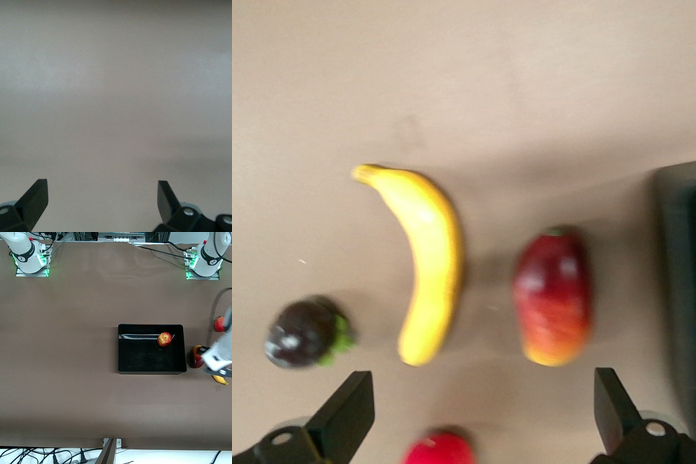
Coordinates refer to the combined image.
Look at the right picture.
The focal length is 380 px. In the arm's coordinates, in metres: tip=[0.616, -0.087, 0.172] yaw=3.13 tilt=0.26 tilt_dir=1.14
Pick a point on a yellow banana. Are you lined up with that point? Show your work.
Yellow banana: pixel (428, 261)
Where the gripper would land: (519, 242)
Offset right in the picture ≈ -0.071 m
Offset up in the picture ≈ -0.006 m
Picture right, in the arm's axes = (cos(yaw), sin(yaw)) = (cos(3.13), sin(3.13)) = (-1.000, 0.012)
Picture up, in the arm's axes = (-sin(yaw), cos(yaw)) = (-0.012, -1.000)
Move = offset right × picture right + offset up × picture up = -0.071 × (-1.000, 0.012) + (-0.006) × (-0.012, -1.000) = (0.071, 0.005) m
Goal = tip + move = (0.616, -0.087) + (0.071, 0.005) = (0.687, -0.082) m
Length of the move = √(0.071² + 0.005²) = 0.071 m
Lined up (within 0.02 m)? 0.071 ≥ 0.02, so no
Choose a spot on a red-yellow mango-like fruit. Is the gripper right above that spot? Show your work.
Red-yellow mango-like fruit: pixel (552, 297)
Where the gripper would land: (519, 242)
Offset right in the picture ≈ 0.029 m
Offset up in the picture ≈ -0.024 m
Picture right, in the arm's axes = (cos(yaw), sin(yaw)) = (cos(3.13), sin(3.13)) = (-1.000, 0.012)
Picture up, in the arm's axes = (-sin(yaw), cos(yaw)) = (-0.012, -1.000)
Move = offset right × picture right + offset up × picture up = 0.029 × (-1.000, 0.012) + (-0.024) × (-0.012, -1.000) = (-0.029, 0.024) m
Goal = tip + move = (0.616, -0.087) + (-0.029, 0.024) = (0.587, -0.063) m
Length of the move = √((-0.029)² + 0.024²) = 0.038 m
Lined up (within 0.02 m)? 0.038 ≥ 0.02, so no
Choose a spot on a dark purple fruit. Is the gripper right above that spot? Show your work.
Dark purple fruit: pixel (302, 333)
Where the gripper would land: (519, 242)
Offset right in the picture ≈ -0.186 m
Offset up in the picture ≈ -0.071 m
Picture right, in the arm's axes = (cos(yaw), sin(yaw)) = (cos(3.13), sin(3.13)) = (-1.000, 0.012)
Picture up, in the arm's axes = (-sin(yaw), cos(yaw)) = (-0.012, -1.000)
Move = offset right × picture right + offset up × picture up = -0.186 × (-1.000, 0.012) + (-0.071) × (-0.012, -1.000) = (0.187, 0.069) m
Goal = tip + move = (0.616, -0.087) + (0.187, 0.069) = (0.803, -0.018) m
Length of the move = √(0.187² + 0.069²) = 0.199 m
Lined up (within 0.02 m)? 0.199 ≥ 0.02, so no
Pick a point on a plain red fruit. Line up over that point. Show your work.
Plain red fruit: pixel (440, 450)
Where the gripper would land: (519, 242)
Offset right in the picture ≈ -0.078 m
Offset up in the picture ≈ -0.208 m
Picture right, in the arm's axes = (cos(yaw), sin(yaw)) = (cos(3.13), sin(3.13)) = (-1.000, 0.012)
Picture up, in the arm's axes = (-sin(yaw), cos(yaw)) = (-0.012, -1.000)
Move = offset right × picture right + offset up × picture up = -0.078 × (-1.000, 0.012) + (-0.208) × (-0.012, -1.000) = (0.080, 0.207) m
Goal = tip + move = (0.616, -0.087) + (0.080, 0.207) = (0.696, 0.120) m
Length of the move = √(0.080² + 0.207²) = 0.222 m
Lined up before the move (within 0.02 m)? 0.222 ≥ 0.02, so no
